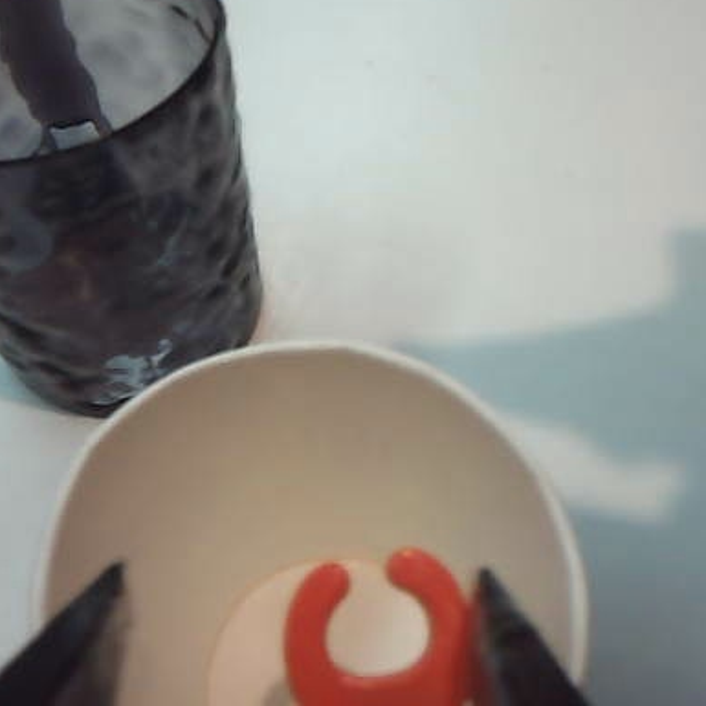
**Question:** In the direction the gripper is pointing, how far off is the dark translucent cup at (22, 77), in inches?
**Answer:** 5.6

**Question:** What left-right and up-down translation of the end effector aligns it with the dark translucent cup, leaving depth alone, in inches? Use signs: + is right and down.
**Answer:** (-3.2, -0.7)

